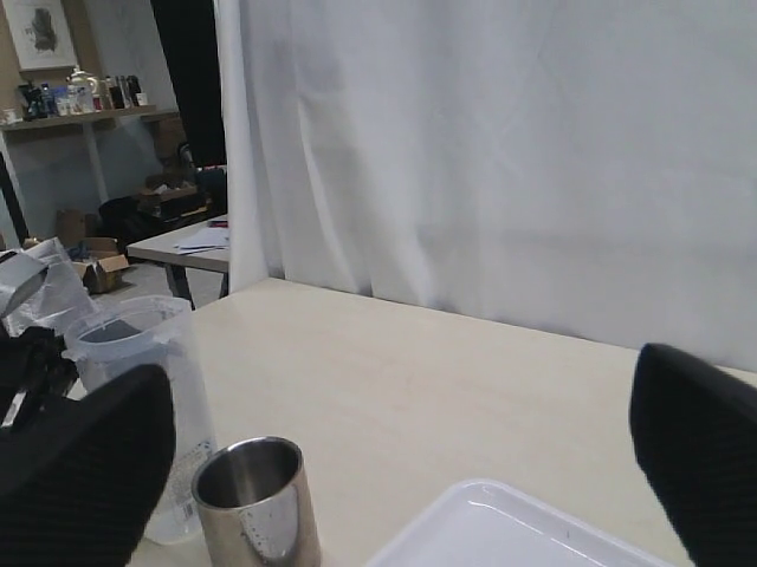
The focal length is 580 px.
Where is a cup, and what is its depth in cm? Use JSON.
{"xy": [251, 490], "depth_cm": 41.5}
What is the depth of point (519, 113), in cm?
63.2
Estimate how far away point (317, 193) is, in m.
0.843
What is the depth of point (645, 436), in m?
0.101
